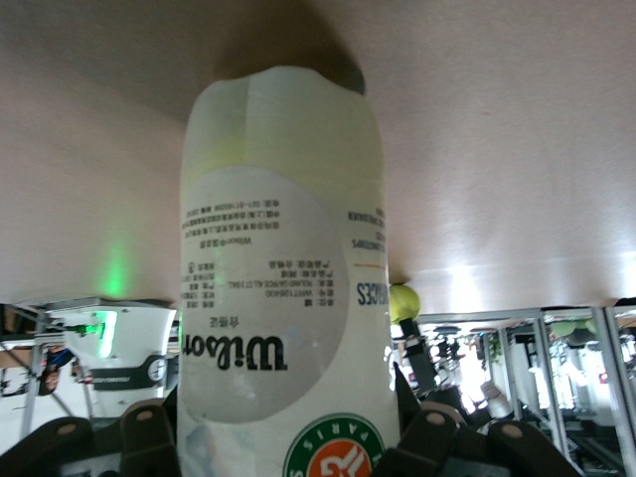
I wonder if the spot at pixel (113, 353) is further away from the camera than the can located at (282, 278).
Yes.

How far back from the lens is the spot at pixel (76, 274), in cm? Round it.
44 cm.

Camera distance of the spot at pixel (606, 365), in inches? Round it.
41 in.

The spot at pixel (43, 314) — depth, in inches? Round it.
29 in.

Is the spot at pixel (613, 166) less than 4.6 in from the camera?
No.

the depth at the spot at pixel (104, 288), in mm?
541 mm.

